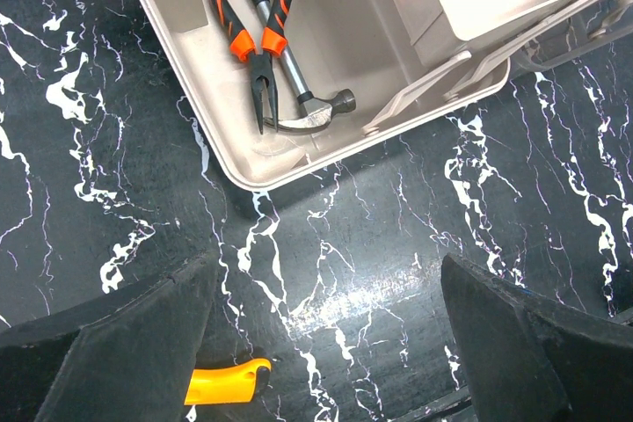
Check the distance from my fingertips to the hammer near (317, 109).
A. 9.5 cm
B. 20.9 cm
B.
